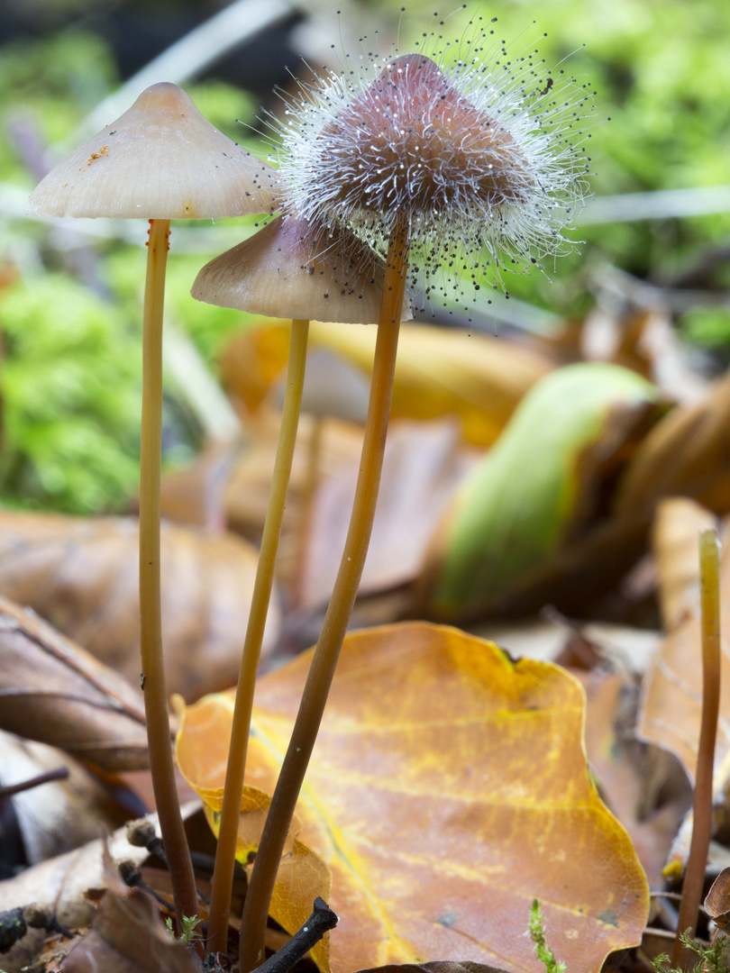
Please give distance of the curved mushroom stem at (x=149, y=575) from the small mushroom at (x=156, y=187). 1.5 inches
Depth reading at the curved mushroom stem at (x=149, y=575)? 5.2 inches
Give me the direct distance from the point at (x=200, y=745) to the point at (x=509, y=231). 2.8 inches
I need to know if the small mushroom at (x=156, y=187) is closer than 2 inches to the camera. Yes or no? no
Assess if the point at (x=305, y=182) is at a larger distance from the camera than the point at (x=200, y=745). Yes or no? no
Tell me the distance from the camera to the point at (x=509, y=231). 5.4 inches
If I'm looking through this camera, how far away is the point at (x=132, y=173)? 4.9 inches
